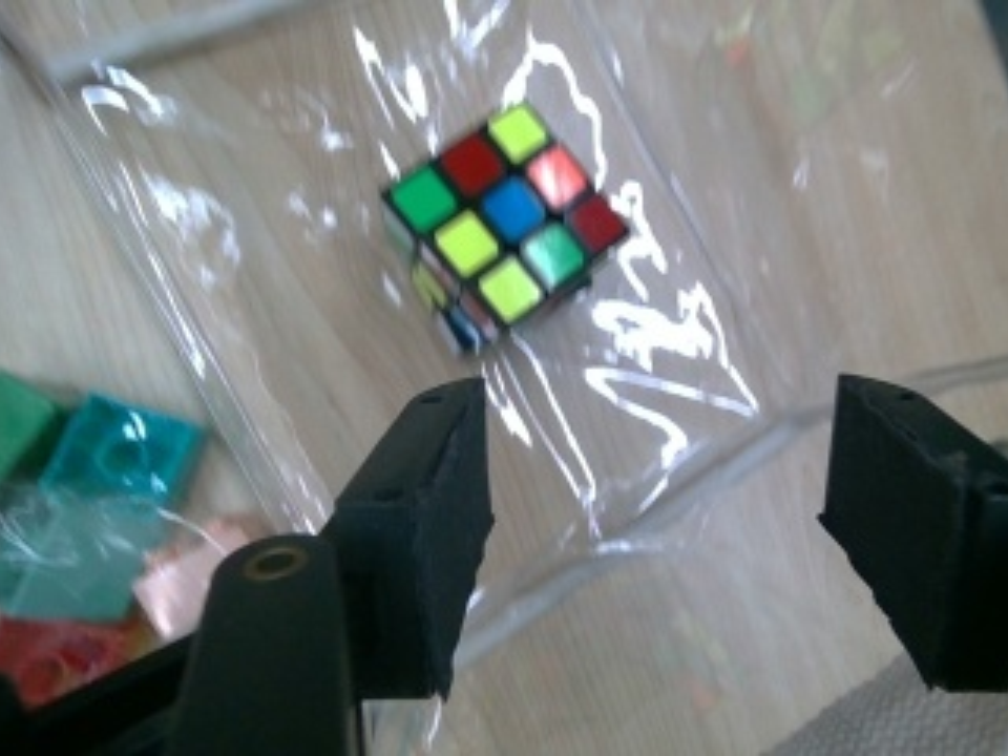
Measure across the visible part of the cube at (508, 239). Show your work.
Physical span ≈ 5.6 cm
Opposite edges: (449, 148), (551, 304)
Span in pixels = √((551 − 449)² + (304 − 148)²) = 186 px
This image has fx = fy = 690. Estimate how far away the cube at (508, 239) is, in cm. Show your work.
Depth = focal length × physical span ÷ span in pixels = 690 × 5.6 ÷ 186 = 20.8 cm
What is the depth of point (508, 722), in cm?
24.7
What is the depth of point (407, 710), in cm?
23.8
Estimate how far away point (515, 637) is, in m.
0.25
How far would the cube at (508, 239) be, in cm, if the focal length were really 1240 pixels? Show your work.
Depth = focal length × physical span ÷ span in pixels = 1240 × 5.6 ÷ 186 = 37.3 cm
